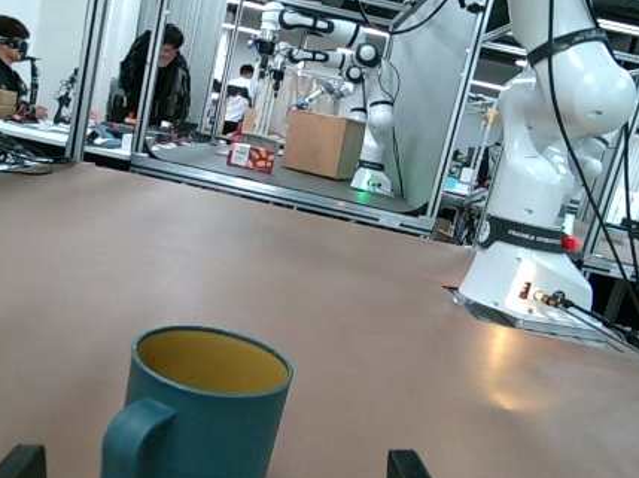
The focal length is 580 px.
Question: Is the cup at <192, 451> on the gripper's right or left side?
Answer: left

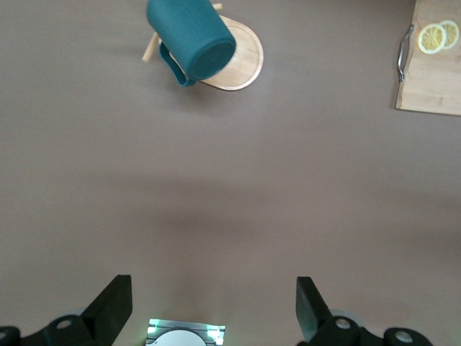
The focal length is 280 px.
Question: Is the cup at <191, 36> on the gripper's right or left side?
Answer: left

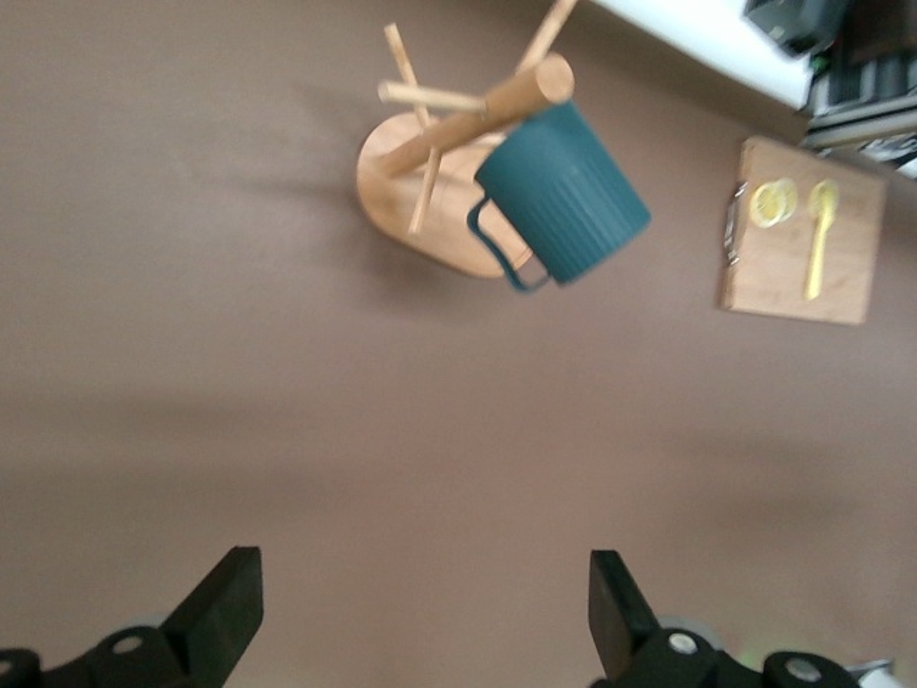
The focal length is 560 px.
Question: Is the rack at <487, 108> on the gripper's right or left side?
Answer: right

